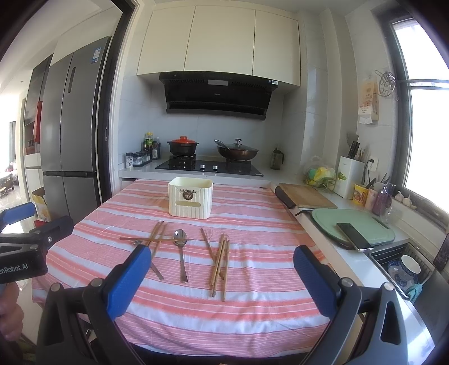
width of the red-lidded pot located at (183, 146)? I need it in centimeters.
Width-wise, the red-lidded pot located at (183, 146) comes in at 20.4 centimeters.
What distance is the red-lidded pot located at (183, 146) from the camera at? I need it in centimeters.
The red-lidded pot located at (183, 146) lies at roughly 122.7 centimeters from the camera.
